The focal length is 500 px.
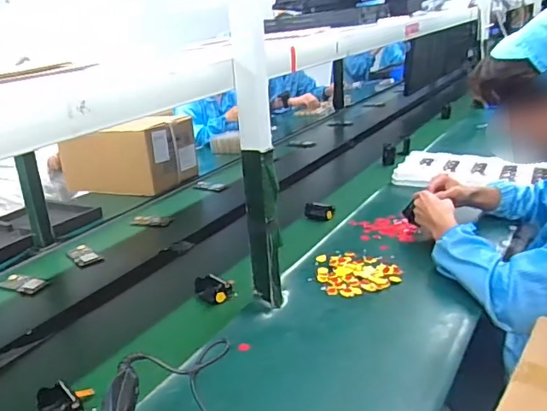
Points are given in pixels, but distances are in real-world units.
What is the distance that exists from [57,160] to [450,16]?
5.839 feet

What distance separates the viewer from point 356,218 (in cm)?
135.0

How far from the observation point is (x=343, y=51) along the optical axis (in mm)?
1158

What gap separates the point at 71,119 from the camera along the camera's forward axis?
0.54 metres

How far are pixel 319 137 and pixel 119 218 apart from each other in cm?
163.9

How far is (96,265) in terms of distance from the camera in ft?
3.97

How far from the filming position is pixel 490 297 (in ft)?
3.09

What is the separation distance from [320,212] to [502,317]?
54.1 centimetres

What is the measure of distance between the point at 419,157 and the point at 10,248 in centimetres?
133.1

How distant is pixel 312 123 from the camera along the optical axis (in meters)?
2.83

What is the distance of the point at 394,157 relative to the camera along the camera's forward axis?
6.092 ft

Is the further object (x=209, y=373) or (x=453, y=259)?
(x=453, y=259)

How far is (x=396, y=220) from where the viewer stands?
1341 mm

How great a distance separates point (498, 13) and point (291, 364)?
2419mm

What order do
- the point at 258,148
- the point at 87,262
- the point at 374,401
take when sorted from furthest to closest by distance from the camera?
the point at 87,262 > the point at 258,148 > the point at 374,401

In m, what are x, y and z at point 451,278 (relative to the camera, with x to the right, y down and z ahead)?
(0.330, 0.140, 1.013)

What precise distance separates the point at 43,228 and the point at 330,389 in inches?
34.23

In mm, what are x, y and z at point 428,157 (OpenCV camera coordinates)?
(515, -160, 1819)

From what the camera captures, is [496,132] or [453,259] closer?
[453,259]

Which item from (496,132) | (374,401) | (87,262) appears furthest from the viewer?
(496,132)

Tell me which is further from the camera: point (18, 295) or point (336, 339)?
point (18, 295)

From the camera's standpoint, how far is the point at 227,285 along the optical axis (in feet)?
3.24

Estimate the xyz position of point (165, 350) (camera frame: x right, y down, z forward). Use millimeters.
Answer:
(-186, 251, 832)
